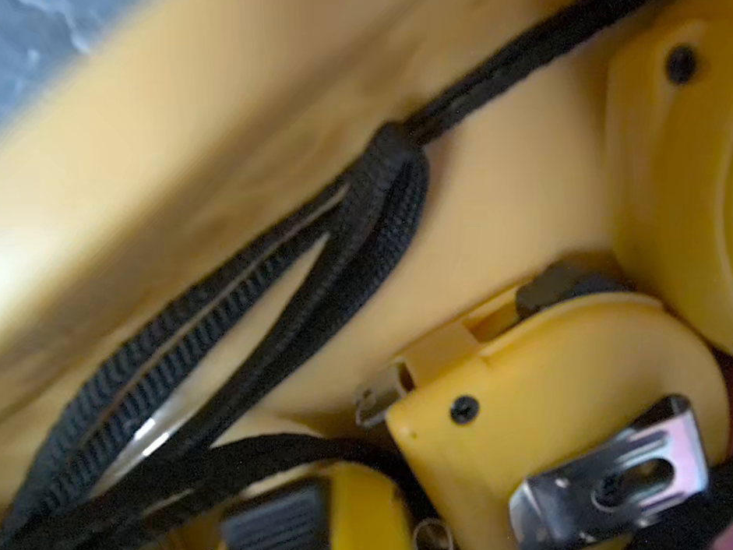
- is the spot at (x=310, y=212) closer than 0.15 m to the camera
(Y/N)
- Y.
- Could you estimate how far the spot at (x=463, y=459) is from the camera?
- 0.079 m.
- So how far away from us is the spot at (x=503, y=181) in this picture?
- 0.092 m.
- Depth reading at the spot at (x=212, y=465)?
- 0.088 m.
- How far away from the viewer does the spot at (x=114, y=461) sit?
- 0.093 m.
- At what distance from the camera does the spot at (x=589, y=103) appear?
- 0.091 m.
